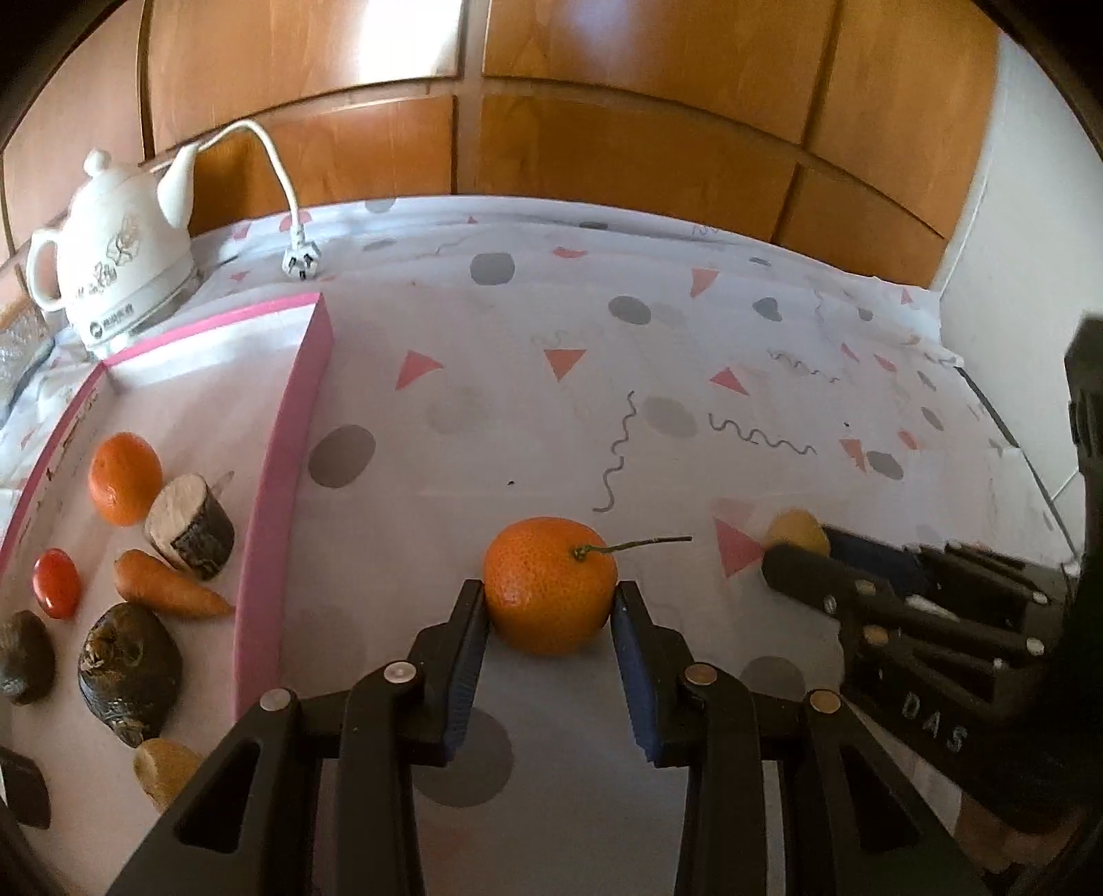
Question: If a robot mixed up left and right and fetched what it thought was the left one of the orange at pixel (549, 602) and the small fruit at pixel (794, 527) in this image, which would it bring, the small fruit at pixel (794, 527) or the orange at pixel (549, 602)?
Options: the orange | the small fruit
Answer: the small fruit

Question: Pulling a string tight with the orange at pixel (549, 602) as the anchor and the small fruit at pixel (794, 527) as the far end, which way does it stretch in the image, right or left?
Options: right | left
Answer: right

